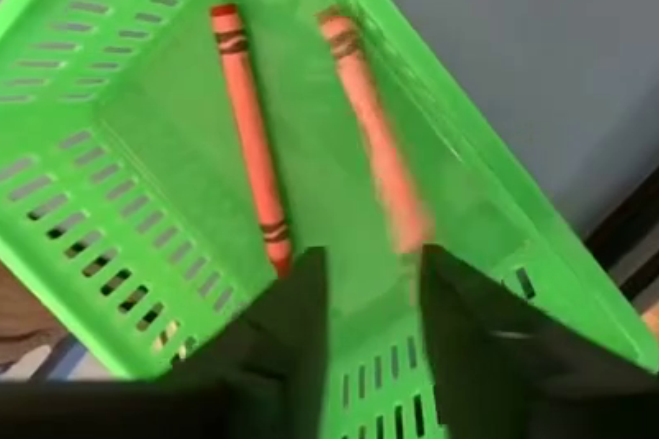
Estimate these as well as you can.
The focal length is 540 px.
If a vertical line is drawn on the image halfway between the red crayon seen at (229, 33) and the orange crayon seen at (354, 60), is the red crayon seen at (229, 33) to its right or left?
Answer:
Left.
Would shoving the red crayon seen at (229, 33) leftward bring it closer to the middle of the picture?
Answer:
No.
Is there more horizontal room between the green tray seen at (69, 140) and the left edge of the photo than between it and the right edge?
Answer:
No.
